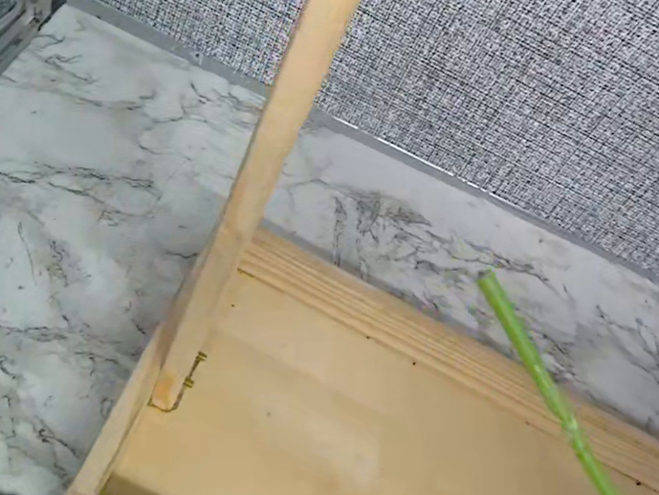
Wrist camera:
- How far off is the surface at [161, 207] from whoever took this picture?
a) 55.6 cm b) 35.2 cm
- a) 55.6 cm
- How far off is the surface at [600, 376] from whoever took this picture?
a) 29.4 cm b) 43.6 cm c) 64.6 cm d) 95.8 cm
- c) 64.6 cm
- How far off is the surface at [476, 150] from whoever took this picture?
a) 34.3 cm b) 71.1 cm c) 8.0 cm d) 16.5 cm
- b) 71.1 cm
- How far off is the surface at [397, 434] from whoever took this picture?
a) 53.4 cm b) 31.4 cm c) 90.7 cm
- a) 53.4 cm
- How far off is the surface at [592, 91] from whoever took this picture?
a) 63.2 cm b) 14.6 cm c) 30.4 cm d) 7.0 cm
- a) 63.2 cm
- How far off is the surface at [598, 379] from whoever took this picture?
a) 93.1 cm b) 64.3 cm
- b) 64.3 cm
